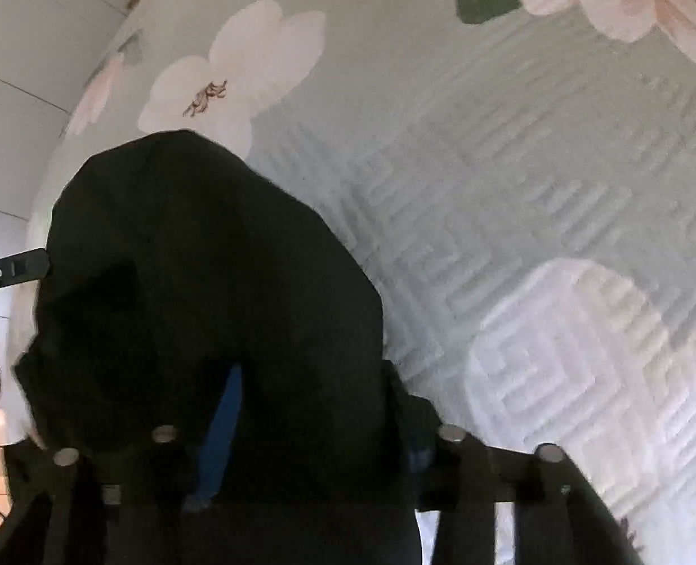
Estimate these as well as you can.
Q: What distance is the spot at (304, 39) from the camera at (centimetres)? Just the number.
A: 17
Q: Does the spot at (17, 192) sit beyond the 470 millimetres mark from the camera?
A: Yes
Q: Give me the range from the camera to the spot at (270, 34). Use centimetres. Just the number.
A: 19
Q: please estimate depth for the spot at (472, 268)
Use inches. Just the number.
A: 4
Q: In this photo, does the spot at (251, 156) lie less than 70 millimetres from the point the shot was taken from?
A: No
